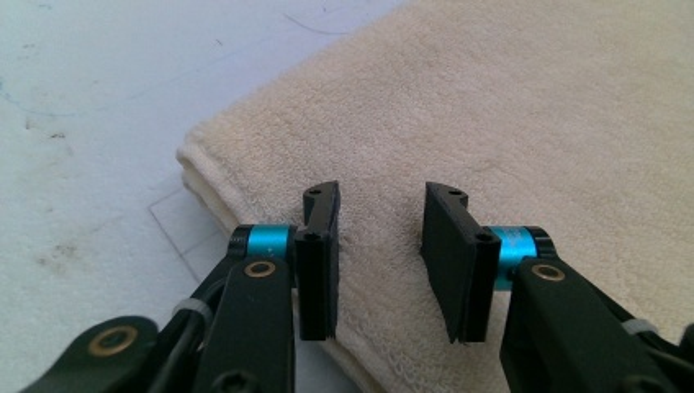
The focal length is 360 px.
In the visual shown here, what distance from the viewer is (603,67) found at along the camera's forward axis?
0.185 metres

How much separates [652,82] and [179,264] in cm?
24.0

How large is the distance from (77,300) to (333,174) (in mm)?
86

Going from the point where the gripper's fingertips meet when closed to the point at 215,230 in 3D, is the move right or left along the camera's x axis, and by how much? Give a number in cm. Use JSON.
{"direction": "left", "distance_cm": 5.2}

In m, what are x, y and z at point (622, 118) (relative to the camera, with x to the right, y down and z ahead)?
(0.132, -0.037, 0.168)

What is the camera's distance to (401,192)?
0.377 ft

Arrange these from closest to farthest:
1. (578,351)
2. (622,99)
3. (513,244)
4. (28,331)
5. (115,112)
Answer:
(578,351) → (513,244) → (28,331) → (115,112) → (622,99)

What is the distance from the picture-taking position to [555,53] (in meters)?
0.185

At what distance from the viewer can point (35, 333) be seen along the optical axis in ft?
0.330

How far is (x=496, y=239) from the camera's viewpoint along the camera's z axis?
7.2 cm

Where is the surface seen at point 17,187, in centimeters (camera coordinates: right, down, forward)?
(-11.8, -0.3, 12.6)

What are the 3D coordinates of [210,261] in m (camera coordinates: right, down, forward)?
(-0.045, 0.021, 0.117)

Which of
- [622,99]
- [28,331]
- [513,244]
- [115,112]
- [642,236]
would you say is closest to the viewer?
[513,244]

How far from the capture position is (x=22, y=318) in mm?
103

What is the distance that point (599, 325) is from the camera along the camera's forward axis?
55 mm

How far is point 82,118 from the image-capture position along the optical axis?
0.146 m

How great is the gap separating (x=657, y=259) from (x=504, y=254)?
0.248 feet

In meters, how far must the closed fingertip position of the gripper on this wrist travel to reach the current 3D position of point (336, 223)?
0.026

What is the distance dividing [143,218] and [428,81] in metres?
0.130

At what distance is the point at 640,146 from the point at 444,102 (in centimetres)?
9.3

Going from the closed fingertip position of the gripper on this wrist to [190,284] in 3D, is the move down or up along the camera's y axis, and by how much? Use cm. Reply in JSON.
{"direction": "down", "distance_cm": 2.0}

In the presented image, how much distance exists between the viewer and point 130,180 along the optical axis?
0.131 metres

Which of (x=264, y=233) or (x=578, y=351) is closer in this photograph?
(x=578, y=351)

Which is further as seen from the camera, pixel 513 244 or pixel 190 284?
pixel 190 284

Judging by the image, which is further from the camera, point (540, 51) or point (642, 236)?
point (540, 51)

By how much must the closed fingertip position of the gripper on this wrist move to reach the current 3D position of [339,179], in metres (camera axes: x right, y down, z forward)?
(-0.012, -0.013, 0.001)

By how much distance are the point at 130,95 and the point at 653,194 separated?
0.726ft
